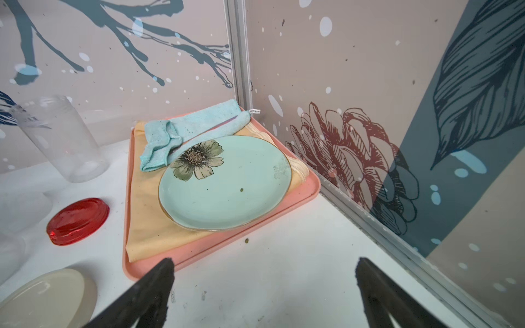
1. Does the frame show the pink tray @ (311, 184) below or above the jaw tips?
above
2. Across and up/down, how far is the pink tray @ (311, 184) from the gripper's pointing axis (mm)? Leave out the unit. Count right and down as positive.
74, 72
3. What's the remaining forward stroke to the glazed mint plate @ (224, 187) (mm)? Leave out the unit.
173
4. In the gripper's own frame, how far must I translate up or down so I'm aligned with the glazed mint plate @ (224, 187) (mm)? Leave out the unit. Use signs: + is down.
71
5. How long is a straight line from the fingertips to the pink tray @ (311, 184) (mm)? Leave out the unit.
210
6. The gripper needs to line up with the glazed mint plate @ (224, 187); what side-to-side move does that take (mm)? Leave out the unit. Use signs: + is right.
-62
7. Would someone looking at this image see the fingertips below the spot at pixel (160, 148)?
yes
